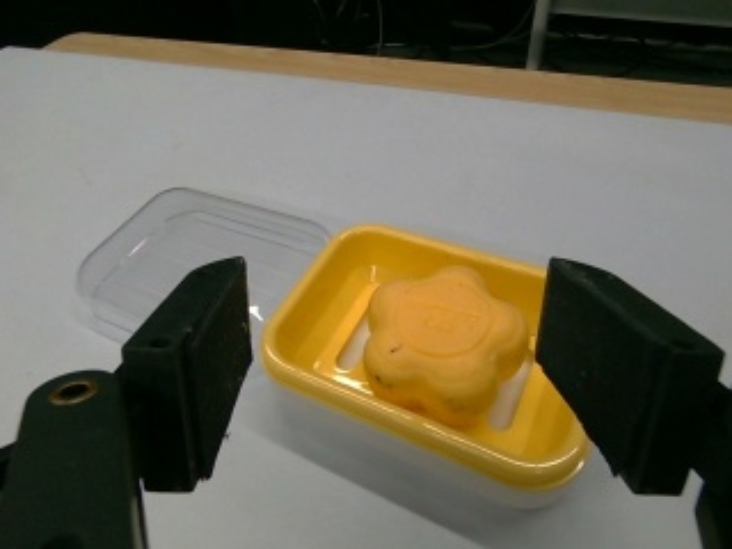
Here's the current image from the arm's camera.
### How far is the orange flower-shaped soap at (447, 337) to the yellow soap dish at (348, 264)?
About 0.078 m

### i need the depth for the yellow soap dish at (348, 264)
About 0.246 m

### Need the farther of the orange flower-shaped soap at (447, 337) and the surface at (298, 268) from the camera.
The surface at (298, 268)

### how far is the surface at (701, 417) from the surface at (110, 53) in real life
About 0.646 m

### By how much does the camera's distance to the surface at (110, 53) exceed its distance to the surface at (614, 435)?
About 0.473 m

